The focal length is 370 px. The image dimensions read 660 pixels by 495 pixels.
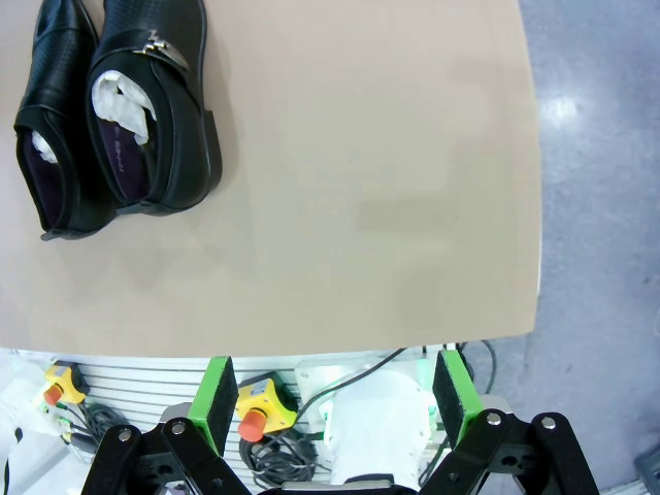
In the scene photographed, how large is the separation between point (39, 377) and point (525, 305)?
3.178 ft

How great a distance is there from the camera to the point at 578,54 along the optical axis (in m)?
0.92

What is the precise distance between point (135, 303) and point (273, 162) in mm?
238

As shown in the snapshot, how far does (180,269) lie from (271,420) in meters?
0.29

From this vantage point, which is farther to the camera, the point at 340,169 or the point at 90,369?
the point at 90,369

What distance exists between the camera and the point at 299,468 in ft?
2.04

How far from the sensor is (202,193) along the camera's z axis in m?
0.29

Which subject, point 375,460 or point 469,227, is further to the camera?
point 375,460

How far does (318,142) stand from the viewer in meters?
0.30

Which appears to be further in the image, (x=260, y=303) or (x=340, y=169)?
(x=260, y=303)

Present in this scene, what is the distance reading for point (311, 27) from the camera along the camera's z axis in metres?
0.27

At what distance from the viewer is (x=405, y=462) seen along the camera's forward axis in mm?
399

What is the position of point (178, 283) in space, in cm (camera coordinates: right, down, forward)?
(-16.0, 2.9, 37.2)

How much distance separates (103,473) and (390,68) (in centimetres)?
30.5

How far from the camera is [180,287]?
37.4 cm

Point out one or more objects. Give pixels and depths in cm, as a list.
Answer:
- red-button box (259, 407): 52.7 cm

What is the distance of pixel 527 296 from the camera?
32.8cm

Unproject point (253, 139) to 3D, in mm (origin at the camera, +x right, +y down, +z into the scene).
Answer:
(-66, -100, 307)
